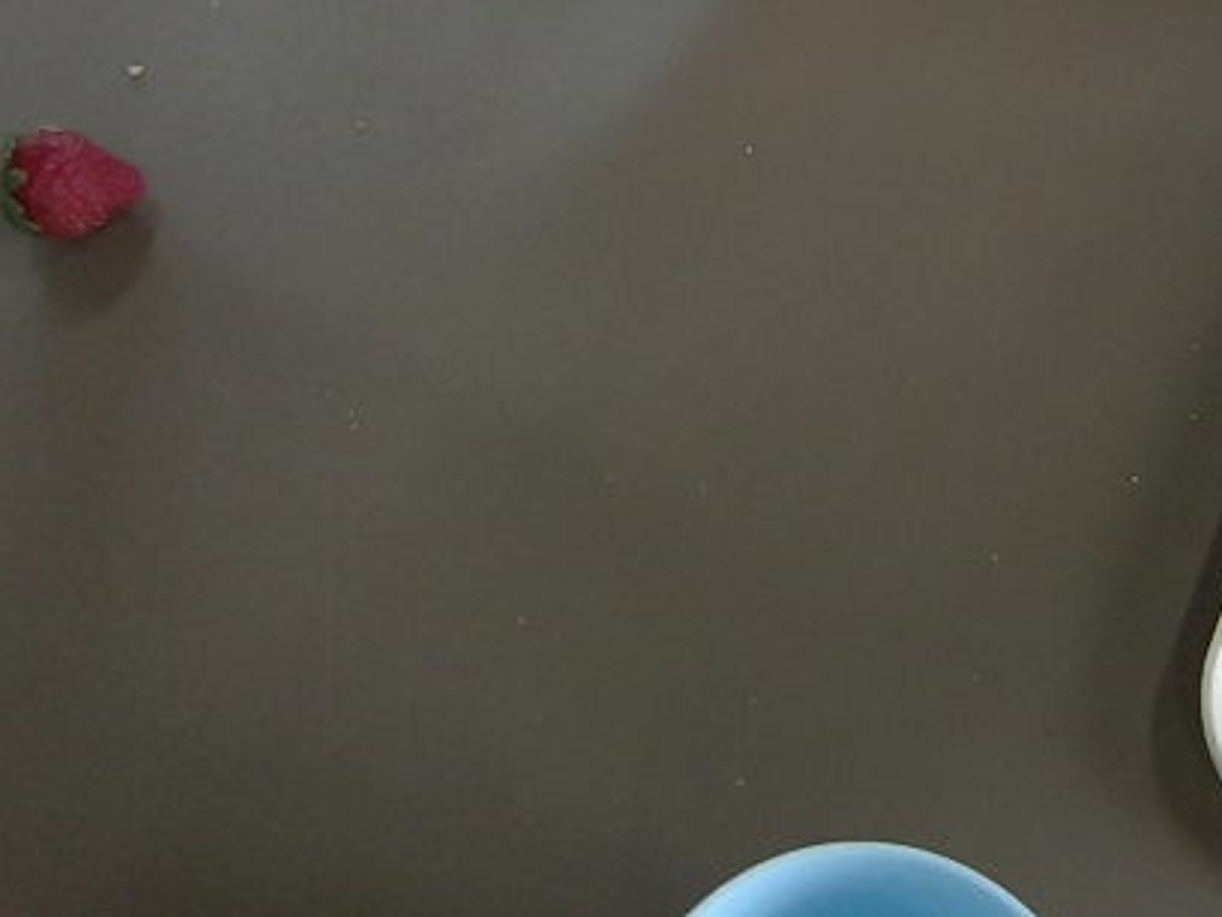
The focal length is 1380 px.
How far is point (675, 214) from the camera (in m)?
0.400
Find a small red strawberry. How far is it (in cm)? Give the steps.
Position in the image: (64, 187)
Endpoints: (43, 234), (90, 141)
Span in pixels = √((90 − 43)² + (234 − 141)²) = 104 px
Actual span ≈ 2.9 cm
Depth = focal length × actual span / span in pixels = 1380 × 2.9 / 104 = 38.5 cm
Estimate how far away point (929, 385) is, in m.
0.366
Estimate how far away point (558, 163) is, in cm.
41.2
